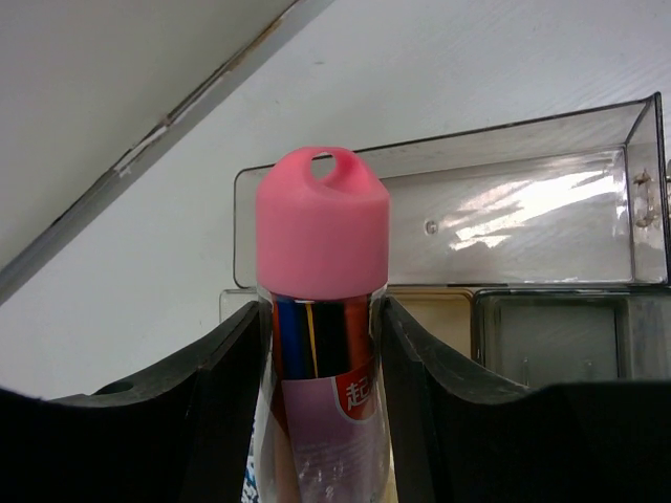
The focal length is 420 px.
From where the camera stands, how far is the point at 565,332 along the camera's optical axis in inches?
9.02

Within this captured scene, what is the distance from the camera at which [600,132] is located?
190mm

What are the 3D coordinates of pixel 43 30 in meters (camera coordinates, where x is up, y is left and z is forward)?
(0.161, 0.211, 0.294)

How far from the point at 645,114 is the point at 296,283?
0.565 feet

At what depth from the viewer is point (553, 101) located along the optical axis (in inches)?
9.51

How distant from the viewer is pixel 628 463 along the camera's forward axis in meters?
0.03

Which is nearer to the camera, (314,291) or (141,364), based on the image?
(314,291)

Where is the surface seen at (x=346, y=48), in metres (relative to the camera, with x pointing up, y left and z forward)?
(0.155, -0.007, 0.310)

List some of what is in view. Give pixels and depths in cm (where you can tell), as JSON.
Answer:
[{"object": "clear compartmented organizer", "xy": [451, 220]}, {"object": "pink cap", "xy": [322, 224], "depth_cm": 11.0}]

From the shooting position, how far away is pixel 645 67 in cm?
22.2

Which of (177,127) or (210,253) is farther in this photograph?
(177,127)

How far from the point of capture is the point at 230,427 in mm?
97

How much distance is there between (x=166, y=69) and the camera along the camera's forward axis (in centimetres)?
36.3

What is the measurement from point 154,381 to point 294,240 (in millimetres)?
50

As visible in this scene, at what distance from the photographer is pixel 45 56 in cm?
31.0

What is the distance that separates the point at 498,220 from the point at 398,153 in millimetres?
77

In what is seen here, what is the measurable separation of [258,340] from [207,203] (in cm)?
26.4

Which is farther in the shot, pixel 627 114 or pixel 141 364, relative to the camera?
pixel 141 364
